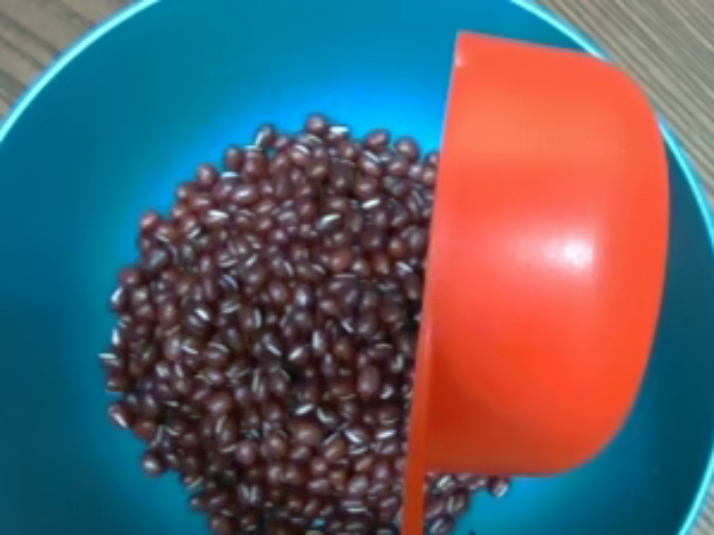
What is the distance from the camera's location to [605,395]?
0.336 ft

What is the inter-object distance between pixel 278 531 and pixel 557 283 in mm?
134

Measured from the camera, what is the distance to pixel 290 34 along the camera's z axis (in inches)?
7.77

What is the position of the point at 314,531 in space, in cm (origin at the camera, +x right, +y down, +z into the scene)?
(-1.1, 7.2, 20.8)

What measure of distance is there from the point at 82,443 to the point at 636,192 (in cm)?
15.3

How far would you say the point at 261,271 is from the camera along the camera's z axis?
21.0 cm

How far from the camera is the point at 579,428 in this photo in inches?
4.08

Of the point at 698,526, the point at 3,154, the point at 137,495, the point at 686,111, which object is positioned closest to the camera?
the point at 3,154

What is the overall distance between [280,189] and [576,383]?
0.431ft

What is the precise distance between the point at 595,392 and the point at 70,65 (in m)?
0.131

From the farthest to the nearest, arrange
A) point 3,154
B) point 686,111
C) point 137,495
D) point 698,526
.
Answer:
point 686,111, point 698,526, point 137,495, point 3,154

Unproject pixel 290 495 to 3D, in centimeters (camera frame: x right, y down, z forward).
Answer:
(-1.7, 6.1, 20.5)

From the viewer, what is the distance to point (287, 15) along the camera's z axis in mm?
191

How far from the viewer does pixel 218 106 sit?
212mm

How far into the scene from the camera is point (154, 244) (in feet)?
0.705

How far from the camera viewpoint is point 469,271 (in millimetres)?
101

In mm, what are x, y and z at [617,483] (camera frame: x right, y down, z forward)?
(64, 53, 181)

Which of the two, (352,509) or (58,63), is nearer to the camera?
(58,63)

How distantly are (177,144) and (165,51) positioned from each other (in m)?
0.031

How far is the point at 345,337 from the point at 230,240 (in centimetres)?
4.1

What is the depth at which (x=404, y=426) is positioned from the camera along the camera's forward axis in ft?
0.664

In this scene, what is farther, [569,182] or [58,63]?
[58,63]

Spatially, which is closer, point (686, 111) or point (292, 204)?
point (292, 204)
